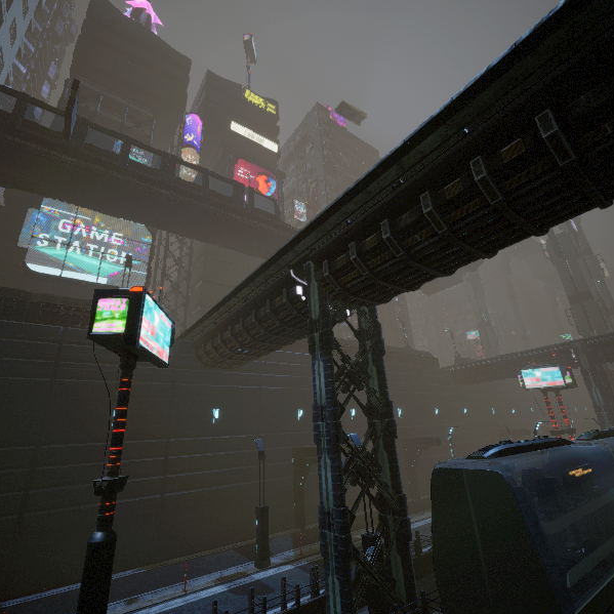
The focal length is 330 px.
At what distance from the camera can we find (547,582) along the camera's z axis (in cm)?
651

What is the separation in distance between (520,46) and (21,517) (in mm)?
23990

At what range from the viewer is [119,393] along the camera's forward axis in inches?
327

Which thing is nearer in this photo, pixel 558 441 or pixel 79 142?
pixel 558 441

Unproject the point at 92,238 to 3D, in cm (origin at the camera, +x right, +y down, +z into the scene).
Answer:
(-1968, -633, 3017)

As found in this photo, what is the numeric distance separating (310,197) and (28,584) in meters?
52.3

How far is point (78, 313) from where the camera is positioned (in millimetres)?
19072

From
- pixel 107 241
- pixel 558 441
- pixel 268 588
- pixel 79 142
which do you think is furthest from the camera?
pixel 107 241

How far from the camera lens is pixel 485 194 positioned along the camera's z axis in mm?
7190

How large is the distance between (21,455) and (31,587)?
554cm

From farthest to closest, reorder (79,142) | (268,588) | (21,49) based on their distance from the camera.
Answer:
(21,49) → (79,142) → (268,588)

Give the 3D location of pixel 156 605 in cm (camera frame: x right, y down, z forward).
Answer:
(-577, 1143, 1274)

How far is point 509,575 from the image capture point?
23.1ft

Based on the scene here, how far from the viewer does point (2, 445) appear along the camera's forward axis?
609 inches

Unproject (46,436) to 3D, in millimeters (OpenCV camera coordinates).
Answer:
(-12831, 6354, 16312)

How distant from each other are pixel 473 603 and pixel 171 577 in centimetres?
1377

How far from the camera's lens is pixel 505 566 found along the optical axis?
713 cm

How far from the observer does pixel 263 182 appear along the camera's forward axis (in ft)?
143

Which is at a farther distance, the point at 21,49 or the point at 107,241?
the point at 21,49

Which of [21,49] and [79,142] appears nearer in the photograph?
[79,142]

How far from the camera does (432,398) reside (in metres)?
35.0

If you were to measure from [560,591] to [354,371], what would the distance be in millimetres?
7492

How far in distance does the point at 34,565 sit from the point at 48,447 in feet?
15.9
